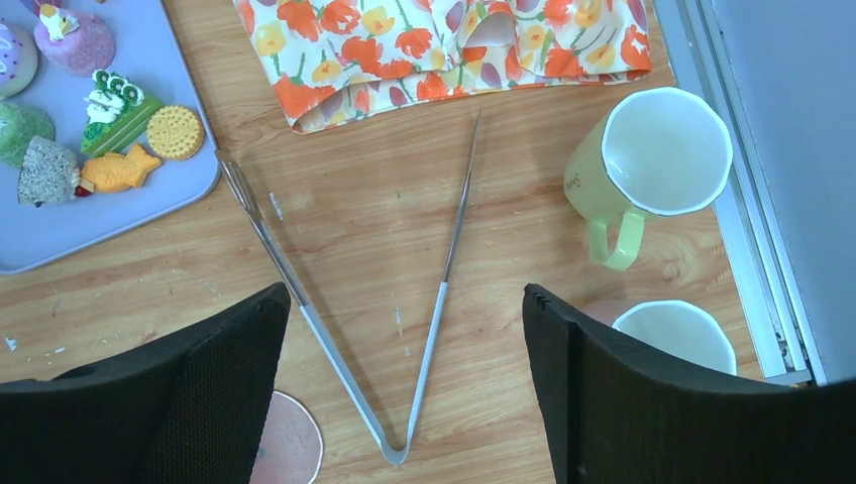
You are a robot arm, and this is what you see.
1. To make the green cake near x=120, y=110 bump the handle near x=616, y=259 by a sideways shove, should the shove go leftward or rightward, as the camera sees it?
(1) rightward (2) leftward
1
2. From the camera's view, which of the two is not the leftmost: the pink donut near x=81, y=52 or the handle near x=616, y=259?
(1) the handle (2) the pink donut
1
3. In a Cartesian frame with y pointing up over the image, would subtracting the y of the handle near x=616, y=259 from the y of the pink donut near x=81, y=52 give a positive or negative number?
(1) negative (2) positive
2
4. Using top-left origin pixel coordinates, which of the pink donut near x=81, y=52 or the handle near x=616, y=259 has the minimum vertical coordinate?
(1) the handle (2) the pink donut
2
